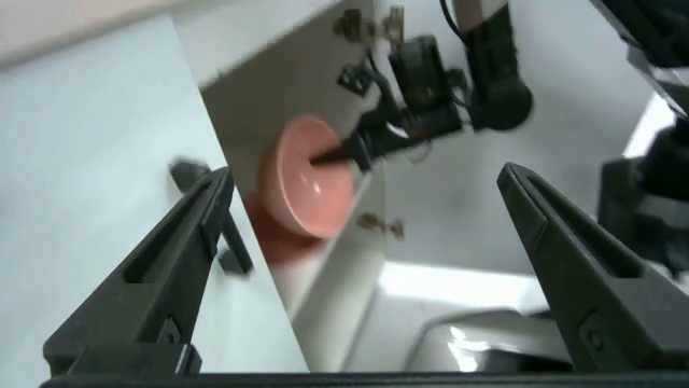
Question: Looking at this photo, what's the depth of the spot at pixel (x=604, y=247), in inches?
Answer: The spot at pixel (x=604, y=247) sits about 3.5 inches away.

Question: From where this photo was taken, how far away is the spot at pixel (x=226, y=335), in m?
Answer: Close to 0.269 meters.

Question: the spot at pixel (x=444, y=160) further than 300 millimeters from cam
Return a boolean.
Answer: true

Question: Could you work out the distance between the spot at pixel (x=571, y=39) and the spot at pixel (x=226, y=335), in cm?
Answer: ~56.4 centimeters

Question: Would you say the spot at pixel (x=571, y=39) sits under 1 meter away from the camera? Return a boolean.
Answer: true

